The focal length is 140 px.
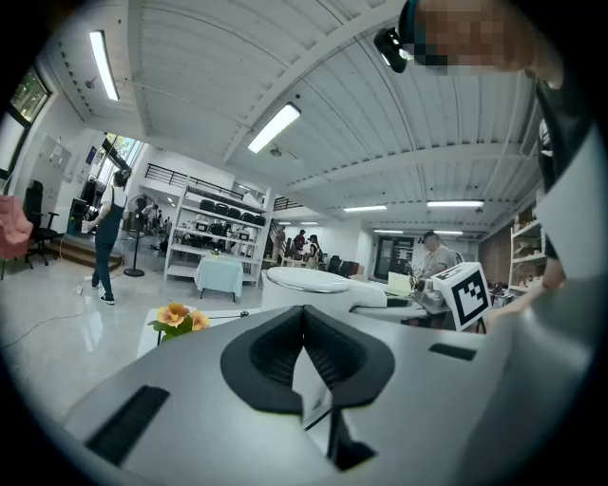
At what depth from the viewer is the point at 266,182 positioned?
3658 mm

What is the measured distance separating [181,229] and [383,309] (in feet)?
10.216

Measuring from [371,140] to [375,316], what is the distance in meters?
2.498

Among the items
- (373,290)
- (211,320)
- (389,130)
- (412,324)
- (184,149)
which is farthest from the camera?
(184,149)

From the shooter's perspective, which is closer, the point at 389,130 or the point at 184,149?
the point at 389,130

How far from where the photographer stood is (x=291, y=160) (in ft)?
9.158

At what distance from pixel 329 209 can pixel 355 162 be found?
2555mm

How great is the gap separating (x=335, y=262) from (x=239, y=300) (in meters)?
3.764

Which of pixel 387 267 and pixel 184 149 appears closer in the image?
pixel 184 149

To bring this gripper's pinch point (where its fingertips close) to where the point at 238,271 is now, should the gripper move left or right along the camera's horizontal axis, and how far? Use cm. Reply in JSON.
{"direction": "left", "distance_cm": 100.2}

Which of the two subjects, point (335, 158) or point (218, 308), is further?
point (335, 158)

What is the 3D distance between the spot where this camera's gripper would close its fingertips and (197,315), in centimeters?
24.2

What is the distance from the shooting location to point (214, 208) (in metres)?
2.570

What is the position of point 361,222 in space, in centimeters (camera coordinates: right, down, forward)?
(208.5, -58.5, 484.4)

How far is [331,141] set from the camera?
2.052m

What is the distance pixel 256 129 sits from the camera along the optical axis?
1956 millimetres

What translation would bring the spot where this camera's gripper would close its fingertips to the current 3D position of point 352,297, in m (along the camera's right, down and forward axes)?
(0.062, 0.028, 0.075)

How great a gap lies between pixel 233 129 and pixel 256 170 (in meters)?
1.421

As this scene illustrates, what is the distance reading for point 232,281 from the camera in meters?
2.054

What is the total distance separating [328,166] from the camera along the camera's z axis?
2760 millimetres

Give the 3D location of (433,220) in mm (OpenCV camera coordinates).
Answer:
(4370, -613, 3775)

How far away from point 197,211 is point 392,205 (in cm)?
481.8

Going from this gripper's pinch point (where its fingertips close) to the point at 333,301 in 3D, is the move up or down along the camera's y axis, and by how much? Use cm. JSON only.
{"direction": "down", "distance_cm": 2.9}

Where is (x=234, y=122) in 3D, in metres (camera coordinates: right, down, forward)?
(-1.107, -1.885, 1.808)

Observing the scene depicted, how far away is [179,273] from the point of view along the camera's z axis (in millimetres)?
2163

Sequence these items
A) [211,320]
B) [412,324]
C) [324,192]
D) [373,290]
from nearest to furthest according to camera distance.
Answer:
[412,324], [373,290], [211,320], [324,192]

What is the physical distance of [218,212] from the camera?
2641mm
